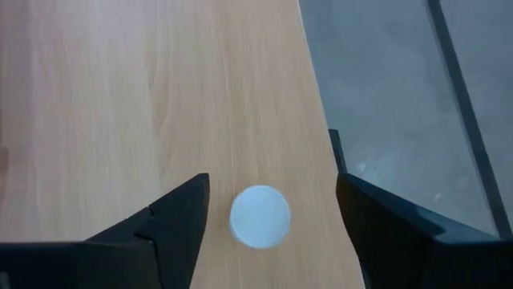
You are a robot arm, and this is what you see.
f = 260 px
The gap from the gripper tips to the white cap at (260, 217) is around 0.7 in.
